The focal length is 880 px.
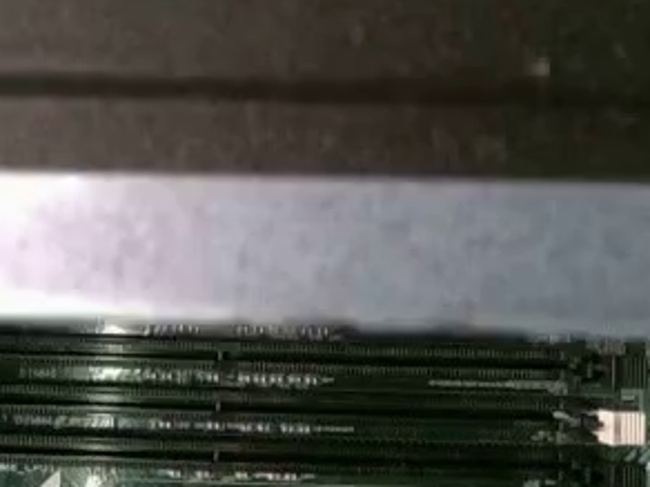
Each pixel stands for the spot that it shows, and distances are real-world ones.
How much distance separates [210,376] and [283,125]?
153 mm

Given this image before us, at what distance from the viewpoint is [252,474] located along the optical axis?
0.609 feet

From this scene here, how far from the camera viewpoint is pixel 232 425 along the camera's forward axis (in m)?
0.186

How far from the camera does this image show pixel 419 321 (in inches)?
1.53

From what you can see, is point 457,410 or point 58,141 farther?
point 457,410

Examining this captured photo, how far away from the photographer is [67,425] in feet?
0.615

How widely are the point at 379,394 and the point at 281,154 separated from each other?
15.1 centimetres

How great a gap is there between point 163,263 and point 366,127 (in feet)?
0.035

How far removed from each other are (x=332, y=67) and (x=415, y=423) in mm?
154

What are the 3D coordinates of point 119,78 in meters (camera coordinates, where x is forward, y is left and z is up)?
(0.039, 0.009, 0.007)

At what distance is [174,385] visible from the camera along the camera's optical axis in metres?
0.187

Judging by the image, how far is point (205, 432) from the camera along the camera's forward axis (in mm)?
186

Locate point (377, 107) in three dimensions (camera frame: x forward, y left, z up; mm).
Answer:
(38, -2, 6)

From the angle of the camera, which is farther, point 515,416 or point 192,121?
point 515,416

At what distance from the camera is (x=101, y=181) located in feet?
0.128

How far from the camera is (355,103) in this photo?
0.038m

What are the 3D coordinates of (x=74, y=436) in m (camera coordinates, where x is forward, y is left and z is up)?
(0.187, 0.052, -0.040)

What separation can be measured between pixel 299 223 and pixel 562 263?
0.012 metres

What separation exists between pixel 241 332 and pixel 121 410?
3.0 centimetres

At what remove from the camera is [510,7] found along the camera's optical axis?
0.038 m
